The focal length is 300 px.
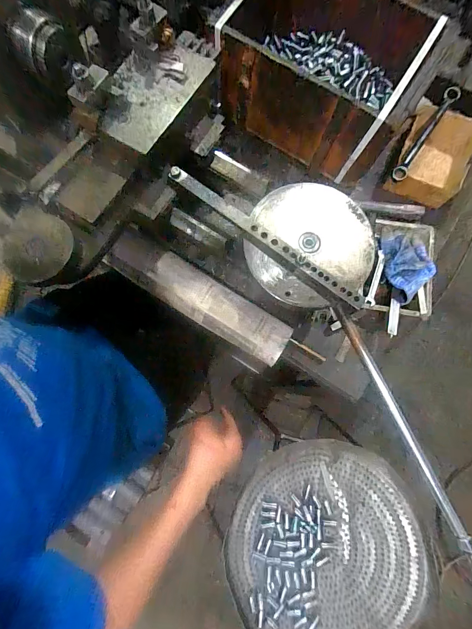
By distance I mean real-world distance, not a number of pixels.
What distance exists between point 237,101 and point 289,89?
0.114 meters

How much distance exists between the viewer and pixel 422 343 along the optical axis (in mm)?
1410

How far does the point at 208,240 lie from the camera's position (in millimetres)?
466

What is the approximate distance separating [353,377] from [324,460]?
19.8 cm

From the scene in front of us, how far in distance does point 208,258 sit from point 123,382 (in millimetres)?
270

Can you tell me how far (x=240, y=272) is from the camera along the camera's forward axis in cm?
55.8

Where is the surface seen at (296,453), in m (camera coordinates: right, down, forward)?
(0.121, 0.289, 0.613)

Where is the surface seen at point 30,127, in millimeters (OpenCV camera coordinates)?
(-319, -287, 451)

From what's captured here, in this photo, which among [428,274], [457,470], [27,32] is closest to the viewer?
[27,32]

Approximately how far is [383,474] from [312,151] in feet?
2.142

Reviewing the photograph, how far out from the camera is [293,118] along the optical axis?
0.560 meters

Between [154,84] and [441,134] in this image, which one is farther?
[441,134]

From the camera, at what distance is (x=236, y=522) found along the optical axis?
57.2cm

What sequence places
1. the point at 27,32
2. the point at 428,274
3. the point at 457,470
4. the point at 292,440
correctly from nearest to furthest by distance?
the point at 27,32
the point at 428,274
the point at 292,440
the point at 457,470

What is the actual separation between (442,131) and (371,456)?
0.691 m

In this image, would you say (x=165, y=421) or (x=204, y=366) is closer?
(x=165, y=421)

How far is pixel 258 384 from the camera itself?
64.2 cm

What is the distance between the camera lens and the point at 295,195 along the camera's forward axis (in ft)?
1.524

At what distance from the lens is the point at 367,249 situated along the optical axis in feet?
1.502

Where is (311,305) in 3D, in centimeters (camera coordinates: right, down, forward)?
(10.5, -1.0, 43.1)

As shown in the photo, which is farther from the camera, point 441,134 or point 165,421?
point 441,134

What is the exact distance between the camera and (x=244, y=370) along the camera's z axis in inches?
25.24

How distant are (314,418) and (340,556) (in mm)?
263
